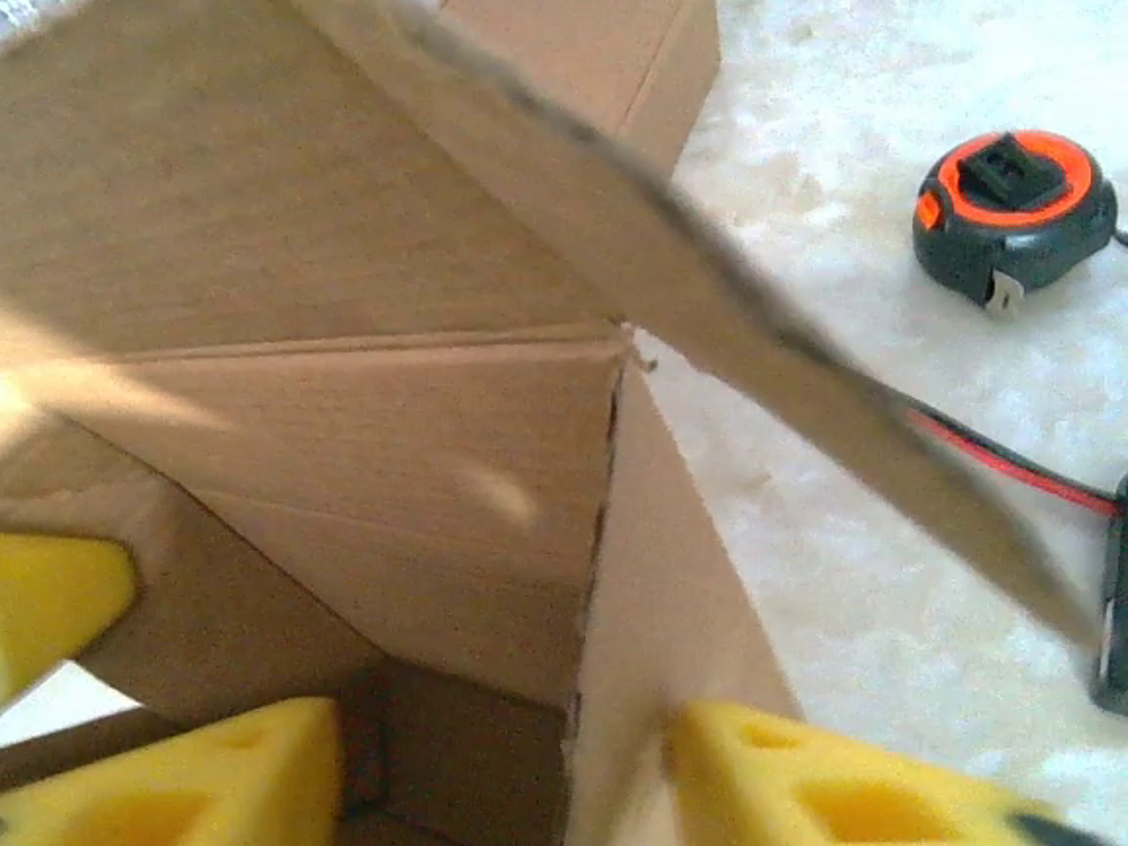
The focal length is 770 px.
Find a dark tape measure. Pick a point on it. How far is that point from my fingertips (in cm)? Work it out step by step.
Where the fingertips would meet: at (506, 738), depth ≈ 9.3 cm
Dark tape measure: at (1017, 204), depth ≈ 25.2 cm
Forward = object depth - fingertip depth = 25.2 - 9.3 = 15.9 cm
Right of the fingertips ≈ 17.0 cm
Down from the fingertips ≈ -11.5 cm
Straight-line distance = sqrt(forward^2 + right^2 + down^2) = sqrt(15.9^2 + 17.0^2 + (-11.5)^2) = 26.0 cm
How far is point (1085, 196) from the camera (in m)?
0.24
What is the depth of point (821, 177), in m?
0.33
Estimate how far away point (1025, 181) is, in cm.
25.4
